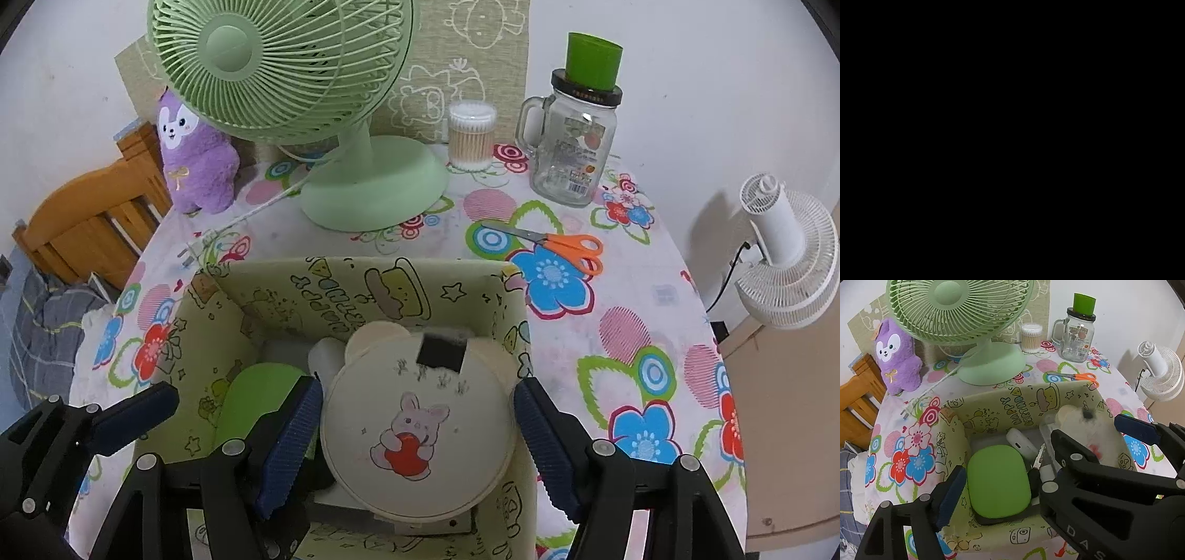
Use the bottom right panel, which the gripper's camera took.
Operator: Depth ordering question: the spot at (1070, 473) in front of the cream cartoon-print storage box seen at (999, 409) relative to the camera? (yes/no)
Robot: yes
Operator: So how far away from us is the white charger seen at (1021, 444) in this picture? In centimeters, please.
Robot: About 18.8cm from the camera.
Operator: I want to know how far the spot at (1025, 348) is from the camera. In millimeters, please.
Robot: Maybe 381mm.
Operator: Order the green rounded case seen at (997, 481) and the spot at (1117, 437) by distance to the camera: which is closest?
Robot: Looks like the spot at (1117, 437).
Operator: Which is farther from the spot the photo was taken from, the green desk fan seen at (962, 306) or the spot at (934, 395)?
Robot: It's the spot at (934, 395).
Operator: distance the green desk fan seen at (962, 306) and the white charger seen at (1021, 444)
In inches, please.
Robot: The distance is about 7.8in.
